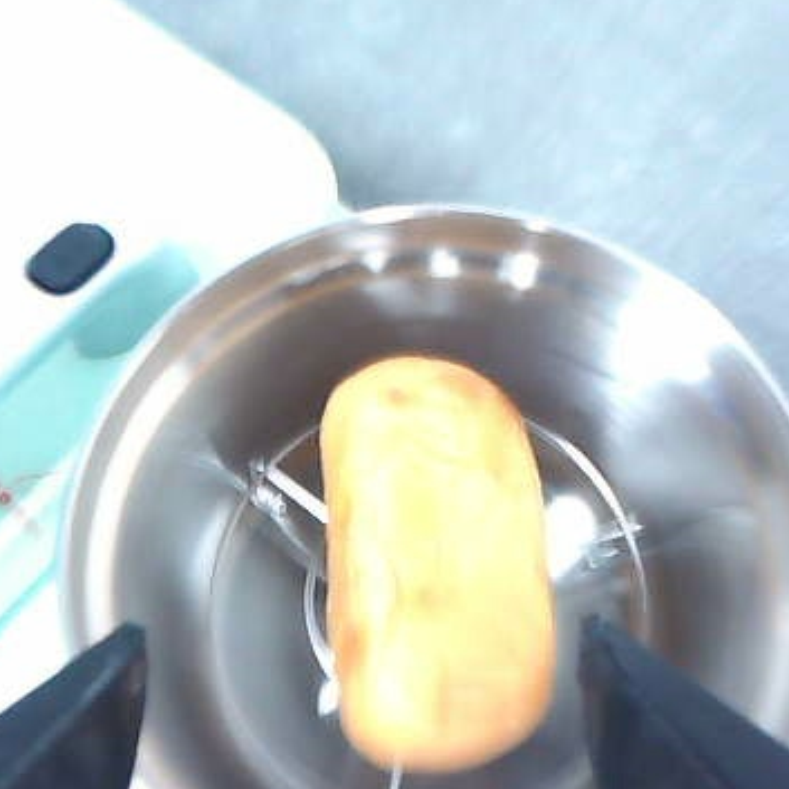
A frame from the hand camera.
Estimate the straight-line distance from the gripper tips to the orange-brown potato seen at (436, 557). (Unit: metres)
0.083
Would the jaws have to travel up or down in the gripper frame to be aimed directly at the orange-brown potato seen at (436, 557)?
down
